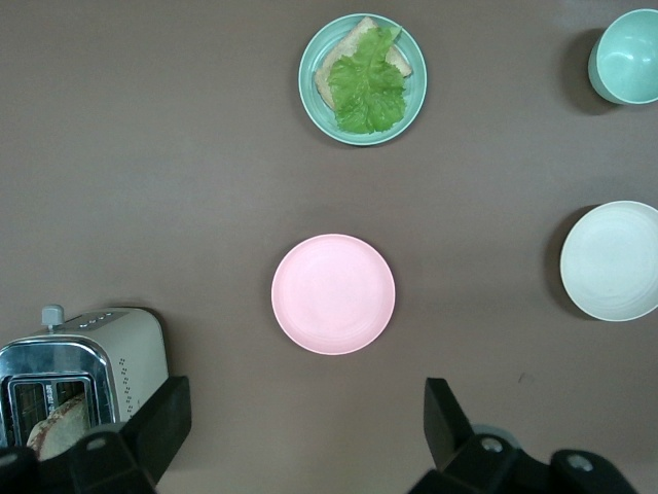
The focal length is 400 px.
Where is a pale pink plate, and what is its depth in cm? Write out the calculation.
Position in the image: (334, 293)
Opposite edges: (271, 294), (395, 294)
Size in pixels = 395 − 271 = 124 px
Real size ≈ 20.1 cm
Depth = focal length × real size ÷ size in pixels = 400 × 20.1 ÷ 124 = 64.8 cm
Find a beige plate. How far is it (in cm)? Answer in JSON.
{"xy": [614, 260], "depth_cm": 66.2}
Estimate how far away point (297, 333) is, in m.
0.66
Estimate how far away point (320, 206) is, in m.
0.66
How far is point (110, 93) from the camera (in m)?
0.64
